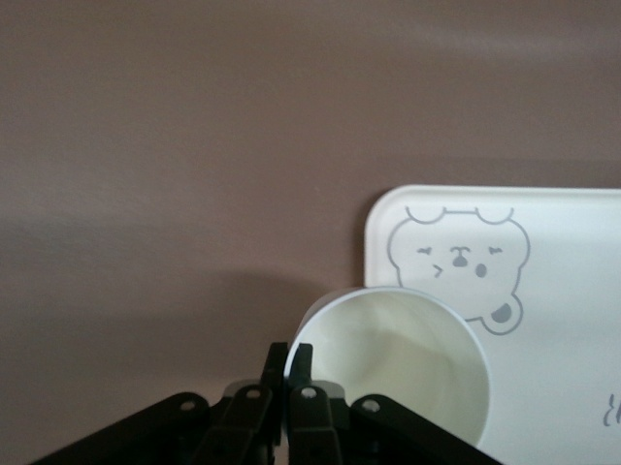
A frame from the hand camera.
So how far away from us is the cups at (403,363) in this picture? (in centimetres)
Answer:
Somewhere near 20.2cm.
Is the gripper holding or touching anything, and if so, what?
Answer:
Yes, it appears to be gripping a white cup by its rim.
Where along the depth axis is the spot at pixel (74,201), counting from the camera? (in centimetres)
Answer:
It's 24.3cm away.
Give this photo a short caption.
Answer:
Wrist view of a white cup by a bear-print tray
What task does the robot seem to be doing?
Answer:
It seems to be picking up a cup or placing it on a tray.
